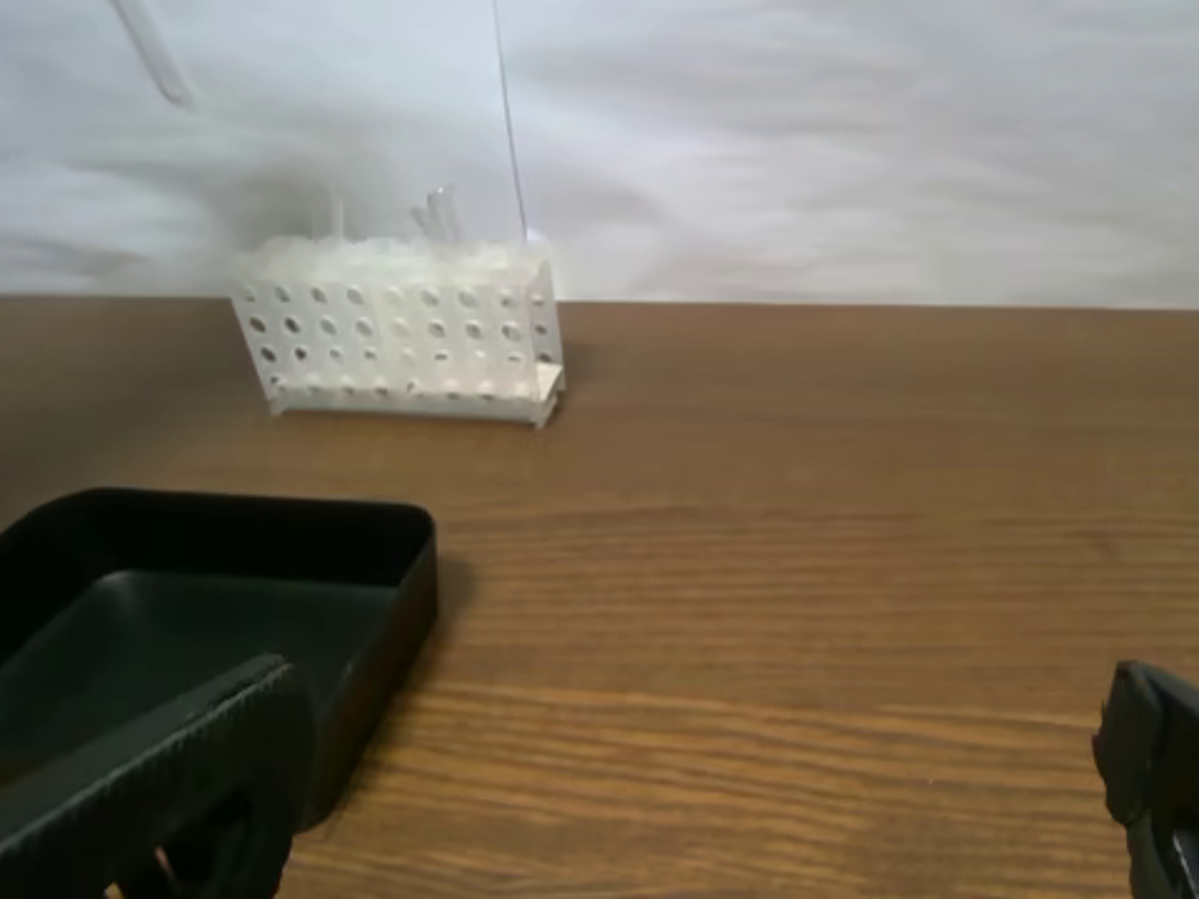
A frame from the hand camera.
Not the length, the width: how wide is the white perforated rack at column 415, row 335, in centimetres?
9.8
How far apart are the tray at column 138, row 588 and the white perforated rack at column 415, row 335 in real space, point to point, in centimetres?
18.4
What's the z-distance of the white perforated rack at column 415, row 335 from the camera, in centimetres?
46.2
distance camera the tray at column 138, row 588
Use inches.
14.5
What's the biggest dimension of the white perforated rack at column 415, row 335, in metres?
0.183
